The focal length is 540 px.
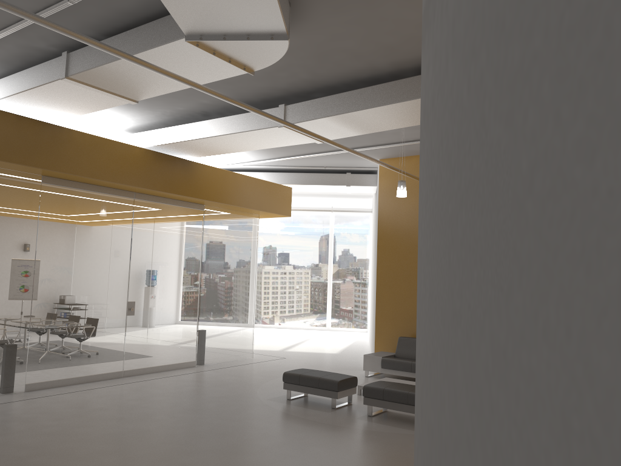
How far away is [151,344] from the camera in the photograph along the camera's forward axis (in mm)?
9967

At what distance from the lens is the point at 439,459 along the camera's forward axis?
2.42 metres

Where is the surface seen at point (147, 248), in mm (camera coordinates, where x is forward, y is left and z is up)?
(9934, 3008, -286)

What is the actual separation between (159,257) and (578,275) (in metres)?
9.79

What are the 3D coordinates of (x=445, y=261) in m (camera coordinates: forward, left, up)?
(2.41, -0.60, -0.13)

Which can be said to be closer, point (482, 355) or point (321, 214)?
point (482, 355)

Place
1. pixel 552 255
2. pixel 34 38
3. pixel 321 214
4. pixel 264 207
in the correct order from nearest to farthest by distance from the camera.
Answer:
pixel 552 255 < pixel 34 38 < pixel 264 207 < pixel 321 214

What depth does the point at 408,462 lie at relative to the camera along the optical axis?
216 inches

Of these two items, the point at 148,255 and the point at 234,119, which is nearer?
the point at 234,119

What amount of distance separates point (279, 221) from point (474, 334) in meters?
18.4

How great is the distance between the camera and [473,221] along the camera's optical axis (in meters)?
1.84

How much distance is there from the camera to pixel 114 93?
6868 mm

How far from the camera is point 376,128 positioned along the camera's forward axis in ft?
25.6

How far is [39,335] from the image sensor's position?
8245 mm

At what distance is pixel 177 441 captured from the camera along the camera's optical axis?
19.4 feet

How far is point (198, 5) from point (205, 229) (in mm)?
6917

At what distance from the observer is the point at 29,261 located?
26.7 feet

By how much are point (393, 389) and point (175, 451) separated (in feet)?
9.68

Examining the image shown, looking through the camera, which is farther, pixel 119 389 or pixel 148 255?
pixel 148 255

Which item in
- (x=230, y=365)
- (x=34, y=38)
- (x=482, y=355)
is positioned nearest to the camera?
(x=482, y=355)

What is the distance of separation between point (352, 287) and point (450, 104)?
57.1 ft

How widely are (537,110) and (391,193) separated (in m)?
10.4

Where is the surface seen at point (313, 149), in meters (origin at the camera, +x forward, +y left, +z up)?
(11.10, -0.06, 1.72)
